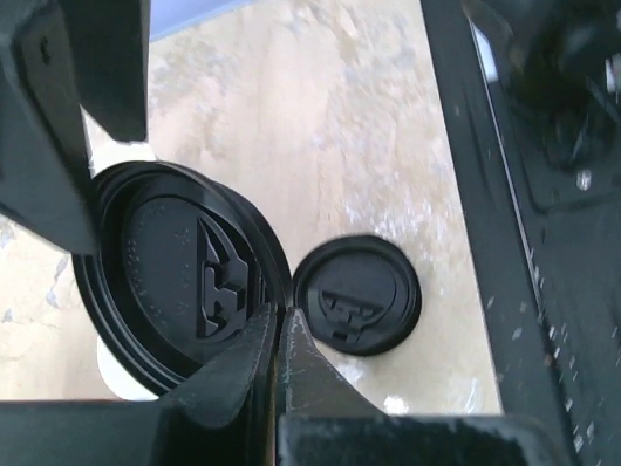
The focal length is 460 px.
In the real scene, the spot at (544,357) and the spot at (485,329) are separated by 4.3 centimeters, point to point.
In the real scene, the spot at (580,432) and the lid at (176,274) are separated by 28.4 centimeters, point to point.
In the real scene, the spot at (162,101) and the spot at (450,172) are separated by 35.6 centimeters, point to point.
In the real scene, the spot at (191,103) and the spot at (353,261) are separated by 30.0 centimeters, point to point.
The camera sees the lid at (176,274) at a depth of 16.2 centimeters.
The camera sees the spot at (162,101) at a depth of 55.1 centimeters.
